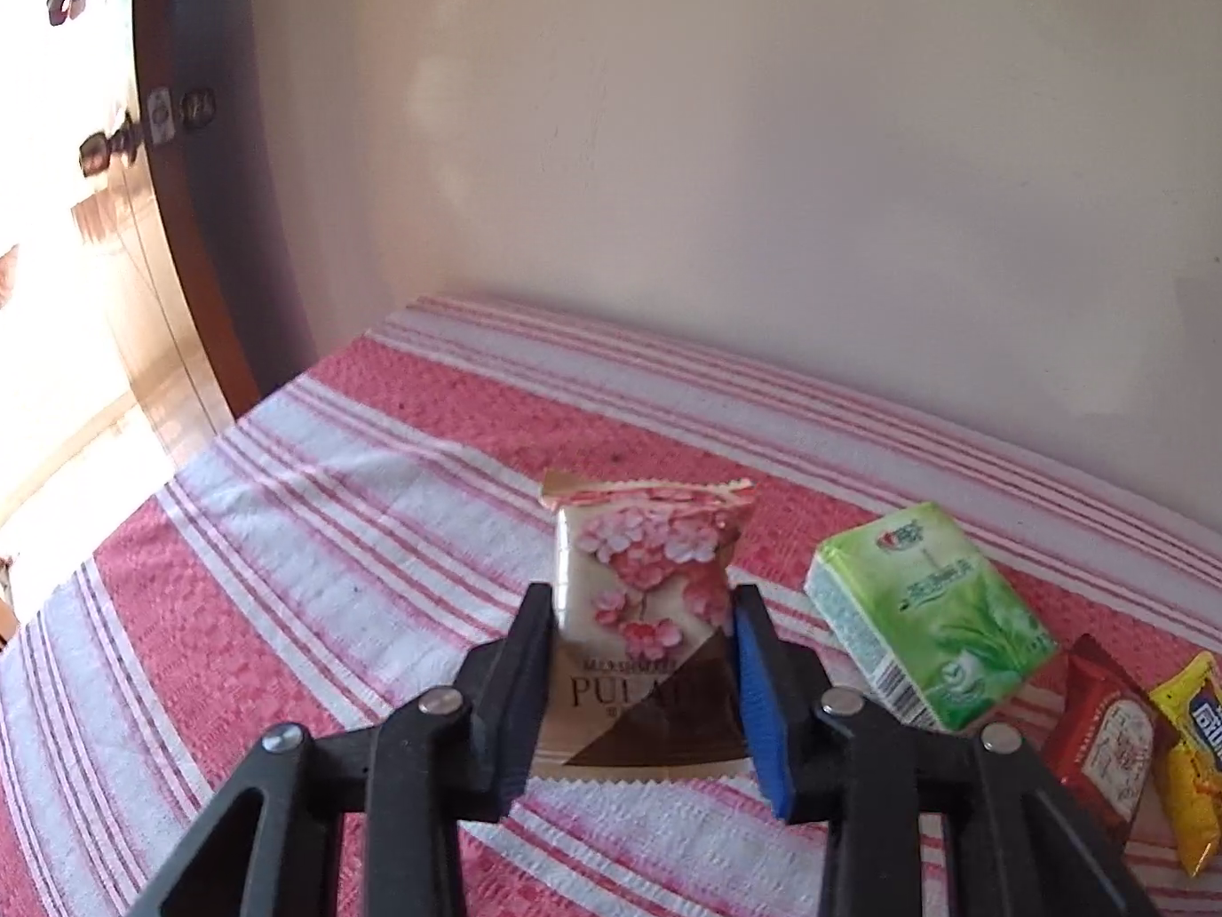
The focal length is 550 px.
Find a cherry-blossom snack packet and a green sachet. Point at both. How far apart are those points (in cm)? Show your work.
Cherry-blossom snack packet: at (639, 667), depth ≈ 10.2 cm
Green sachet: at (931, 623), depth ≈ 13.1 cm
Gap in the image plane ≈ 8.0 cm
Depth gap = 13.1 − 10.2 = 2.9 cm
Total distance = √(gap in the image plane² + depth gap²) = √(8.0² + 2.9²) = 8.5 cm
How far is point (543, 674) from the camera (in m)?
0.098
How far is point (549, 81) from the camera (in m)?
0.252
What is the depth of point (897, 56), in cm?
17.0
